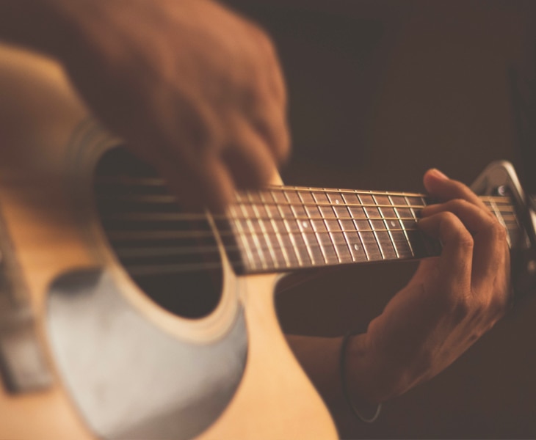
How long is the dark bracelet at pixel (346, 387) in actual size? In centimetres, please. Format: JSON
=> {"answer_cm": 7.0}
How long is the guitar soundhole at pixel (157, 237), measured along its longest visible side? In centimetres, please. Format: JSON
=> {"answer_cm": 10.4}
What's the minimum gripper opening that fits around the guitar neck at pixel (334, 228)? In centimetres, please. Format: JSON
=> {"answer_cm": 4.7}
Now find how far the guitar soundhole at pixel (157, 237) is from the dark bracelet at pixel (346, 387). In centimetres, please. Format: JSON
=> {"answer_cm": 25.4}
How far from the camera would you say the guitar soundhole at pixel (157, 237) is? In centimetres, please. Format: JSON
=> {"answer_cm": 40.7}
What's the depth of the dark bracelet at pixel (346, 387) in this frame? In centimetres, please. Format: JSON
=> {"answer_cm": 59.4}
